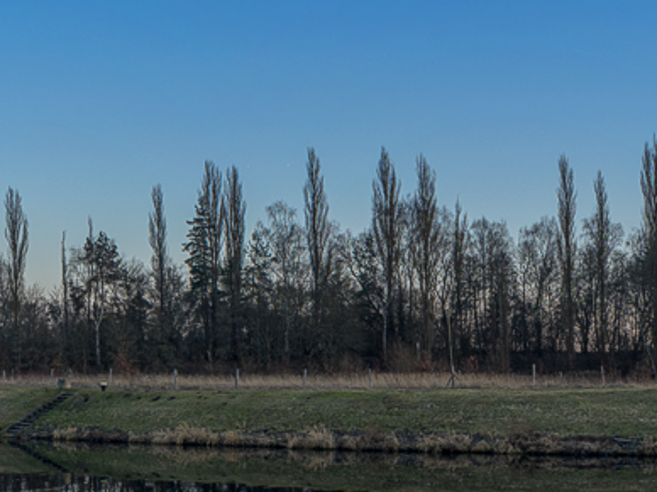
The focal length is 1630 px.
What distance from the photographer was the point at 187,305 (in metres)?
72.6

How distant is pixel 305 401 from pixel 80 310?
3678 cm

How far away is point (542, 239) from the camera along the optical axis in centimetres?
7582

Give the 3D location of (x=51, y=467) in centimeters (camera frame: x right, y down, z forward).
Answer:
(-461, 401, 3224)

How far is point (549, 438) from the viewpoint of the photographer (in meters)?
34.3

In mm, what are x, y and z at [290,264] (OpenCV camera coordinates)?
(-1213, 817, 73590)

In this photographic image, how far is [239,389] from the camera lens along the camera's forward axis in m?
45.7

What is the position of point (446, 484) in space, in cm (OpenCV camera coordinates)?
(185, 372, 2602)

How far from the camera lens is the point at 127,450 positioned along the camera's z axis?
124 ft

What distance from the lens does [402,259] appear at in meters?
65.3

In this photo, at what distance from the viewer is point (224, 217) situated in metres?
69.1

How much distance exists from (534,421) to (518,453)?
2121 mm

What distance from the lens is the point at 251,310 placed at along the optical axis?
224 ft

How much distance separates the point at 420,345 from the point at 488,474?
31.0 metres

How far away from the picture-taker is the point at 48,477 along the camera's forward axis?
29.3m

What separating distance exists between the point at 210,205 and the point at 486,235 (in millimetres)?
13234

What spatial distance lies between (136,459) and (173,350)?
2966 centimetres
